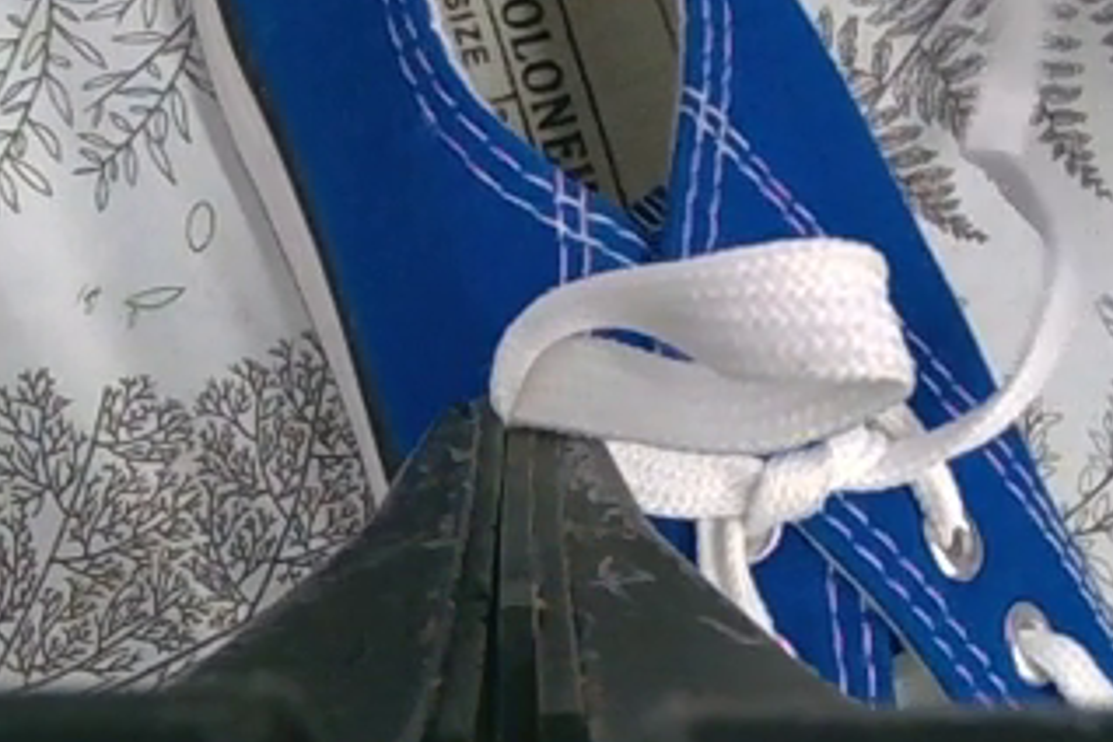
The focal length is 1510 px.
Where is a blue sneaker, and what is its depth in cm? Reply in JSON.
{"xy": [470, 127], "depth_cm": 16.4}
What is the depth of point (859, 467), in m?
0.164
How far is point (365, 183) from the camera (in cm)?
17.9
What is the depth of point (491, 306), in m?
0.166
